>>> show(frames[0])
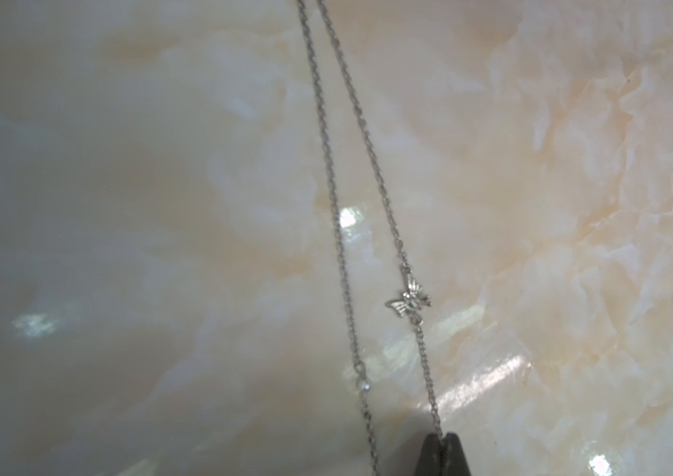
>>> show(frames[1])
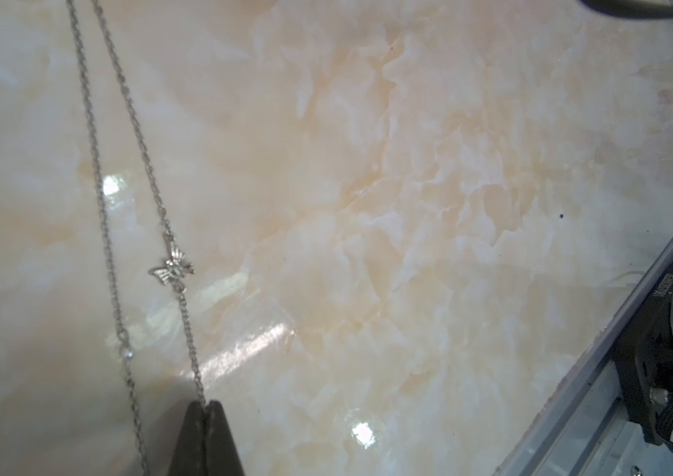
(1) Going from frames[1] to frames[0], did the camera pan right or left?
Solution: left
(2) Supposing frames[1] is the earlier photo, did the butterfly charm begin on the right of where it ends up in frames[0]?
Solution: no
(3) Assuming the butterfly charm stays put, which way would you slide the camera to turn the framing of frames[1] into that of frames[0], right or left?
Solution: left
